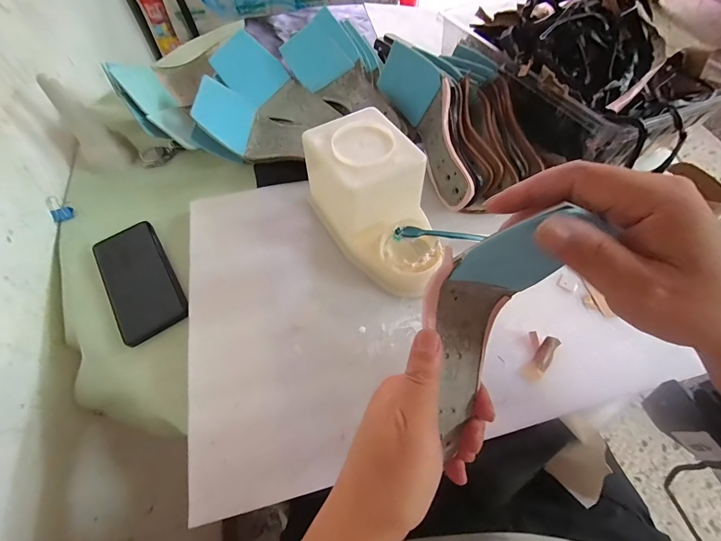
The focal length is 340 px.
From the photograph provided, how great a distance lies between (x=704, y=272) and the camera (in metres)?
0.161

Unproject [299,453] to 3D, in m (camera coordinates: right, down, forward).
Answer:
(-0.056, 0.167, 0.309)

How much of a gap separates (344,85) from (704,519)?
1.296m

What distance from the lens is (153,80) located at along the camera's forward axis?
51.2cm

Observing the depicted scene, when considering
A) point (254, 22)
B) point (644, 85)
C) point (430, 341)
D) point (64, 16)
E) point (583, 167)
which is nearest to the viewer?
point (583, 167)

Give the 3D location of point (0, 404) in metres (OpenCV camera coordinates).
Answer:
(-0.386, 0.144, 0.364)

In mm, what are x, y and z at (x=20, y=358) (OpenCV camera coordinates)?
(-392, 102, 392)

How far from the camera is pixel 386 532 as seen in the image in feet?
0.588

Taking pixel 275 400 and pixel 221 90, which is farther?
pixel 221 90

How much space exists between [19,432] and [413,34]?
0.906 meters

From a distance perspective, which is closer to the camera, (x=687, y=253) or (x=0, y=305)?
(x=687, y=253)

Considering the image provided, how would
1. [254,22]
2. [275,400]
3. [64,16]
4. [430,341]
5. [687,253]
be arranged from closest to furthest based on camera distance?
[687,253] → [430,341] → [275,400] → [64,16] → [254,22]

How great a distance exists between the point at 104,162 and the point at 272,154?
265mm

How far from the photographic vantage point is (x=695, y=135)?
1.397 metres

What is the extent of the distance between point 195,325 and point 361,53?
0.478m

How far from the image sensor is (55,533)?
40.1 cm

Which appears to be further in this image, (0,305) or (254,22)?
(254,22)

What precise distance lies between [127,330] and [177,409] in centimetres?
11.5

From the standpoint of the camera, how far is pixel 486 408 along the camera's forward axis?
0.239 m

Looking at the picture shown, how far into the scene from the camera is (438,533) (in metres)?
0.392

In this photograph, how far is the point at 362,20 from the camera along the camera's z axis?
750mm

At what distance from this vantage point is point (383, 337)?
0.363 metres

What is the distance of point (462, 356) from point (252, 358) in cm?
22.0
